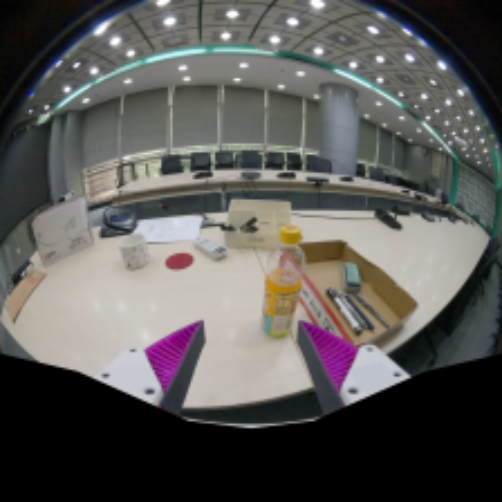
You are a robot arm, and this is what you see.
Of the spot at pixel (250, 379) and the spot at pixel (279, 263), the spot at pixel (279, 263) is higher.
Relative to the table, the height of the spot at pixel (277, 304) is 91 millimetres.
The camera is 315 millimetres above the table.
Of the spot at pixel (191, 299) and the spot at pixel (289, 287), the spot at pixel (191, 299) is lower.
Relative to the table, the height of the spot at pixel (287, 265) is 164 millimetres.
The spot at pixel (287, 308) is 82 millimetres above the table.
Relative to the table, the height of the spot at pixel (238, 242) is 22 millimetres.
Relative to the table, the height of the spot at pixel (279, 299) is 105 millimetres.
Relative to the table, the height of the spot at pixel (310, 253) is 31 millimetres.
